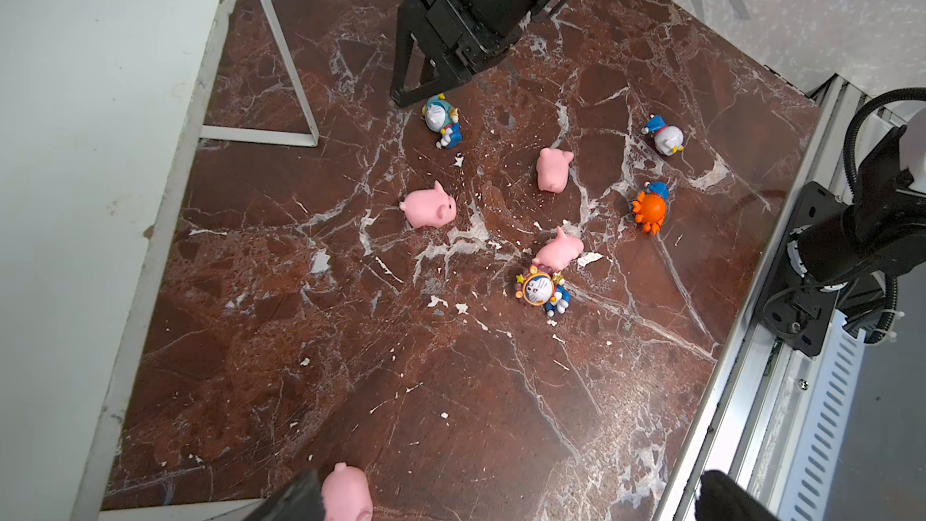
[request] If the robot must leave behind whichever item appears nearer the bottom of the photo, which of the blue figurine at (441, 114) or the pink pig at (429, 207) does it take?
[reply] the blue figurine
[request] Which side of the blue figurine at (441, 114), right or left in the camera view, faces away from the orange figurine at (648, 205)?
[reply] left
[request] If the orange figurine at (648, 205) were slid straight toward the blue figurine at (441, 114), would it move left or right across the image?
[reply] left
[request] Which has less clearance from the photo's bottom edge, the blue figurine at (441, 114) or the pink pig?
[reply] the pink pig
